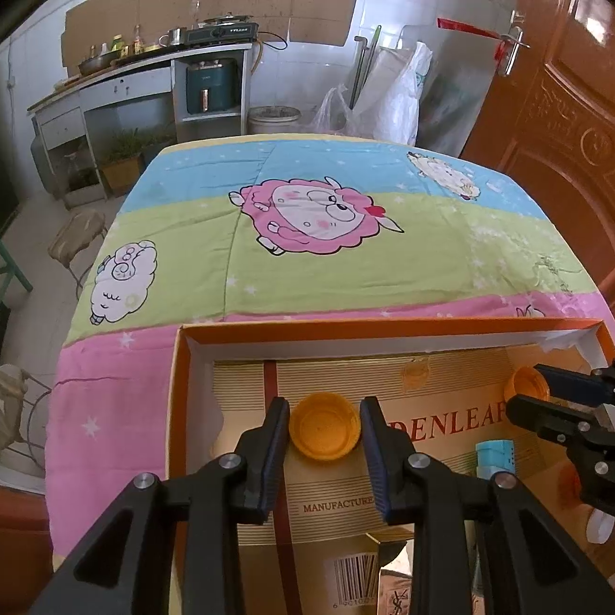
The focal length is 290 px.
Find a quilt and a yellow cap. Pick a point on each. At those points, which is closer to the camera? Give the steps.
Quilt: pixel (330, 246), depth: about 19.5 cm
Yellow cap: pixel (325, 427), depth: about 11.9 cm
Depths: 11.9 < 19.5
Closer: yellow cap
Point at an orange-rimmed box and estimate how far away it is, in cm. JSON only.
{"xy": [377, 328], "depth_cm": 12.8}
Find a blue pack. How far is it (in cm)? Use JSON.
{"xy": [496, 455], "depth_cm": 11.0}
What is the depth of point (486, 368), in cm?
15.5
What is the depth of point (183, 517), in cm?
6.1
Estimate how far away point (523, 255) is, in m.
0.238
